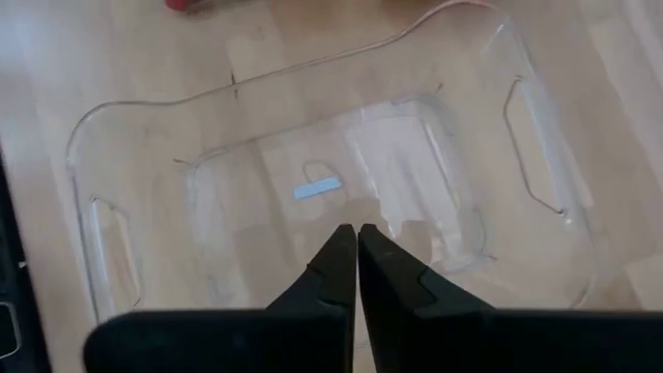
Query: How far away from the viewer does the spot at pixel 32,195 sit in cm? Digits only.
Result: 31
Query: How far away from the viewer does the spot at pixel 421,144 sit in cm? Digits only.
Result: 27
Query: How far away from the viewer does the spot at pixel 171,162 sit in cm? Digits only.
Result: 29
Query: How far away from the viewer does the spot at pixel 530,136 sit in cm? Digits only.
Result: 27
Query: How far away from the viewer does the spot at pixel 490,191 sit in cm? Digits only.
Result: 27
Query: How far away from the viewer does the spot at pixel 455,131 sit in cm? Digits only.
Result: 27
Query: how far is it the spot at pixel 530,136 to the spot at pixel 490,191
(in cm) Digits only.
Result: 5
Query: If you measured straight from the spot at pixel 455,131 to the spot at pixel 32,195 with a ruler, what would you get in cm? Digits only.
Result: 38
